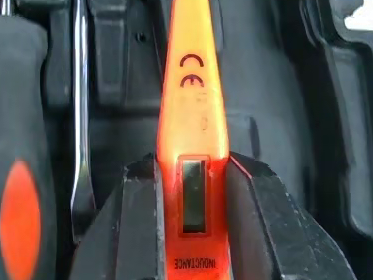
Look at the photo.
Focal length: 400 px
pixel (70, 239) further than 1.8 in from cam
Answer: Yep.
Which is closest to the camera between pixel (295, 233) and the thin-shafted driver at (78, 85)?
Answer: pixel (295, 233)
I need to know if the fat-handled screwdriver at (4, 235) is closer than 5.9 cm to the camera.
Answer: Nope.
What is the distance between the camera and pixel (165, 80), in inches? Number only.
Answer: 3.8
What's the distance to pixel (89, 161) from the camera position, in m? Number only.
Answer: 0.118
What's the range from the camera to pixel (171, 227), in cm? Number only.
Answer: 9.0
